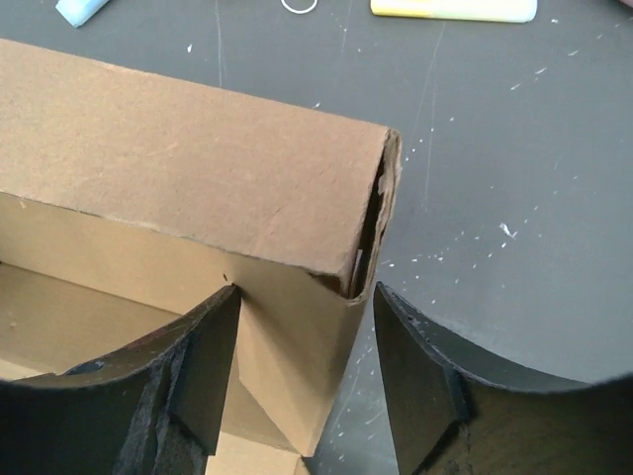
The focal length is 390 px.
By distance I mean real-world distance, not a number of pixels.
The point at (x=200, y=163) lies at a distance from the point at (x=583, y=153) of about 27 centimetres.
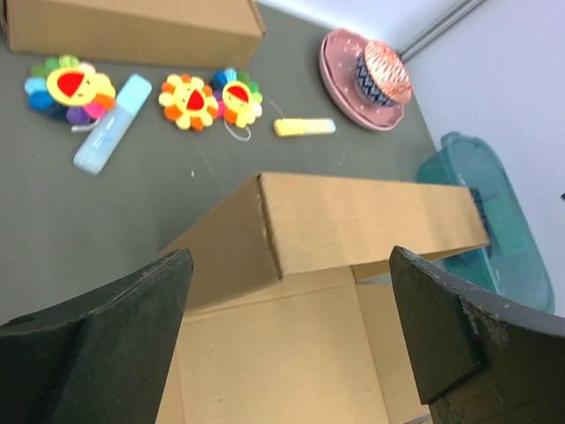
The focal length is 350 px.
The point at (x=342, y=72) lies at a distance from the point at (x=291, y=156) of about 22 centimetres.
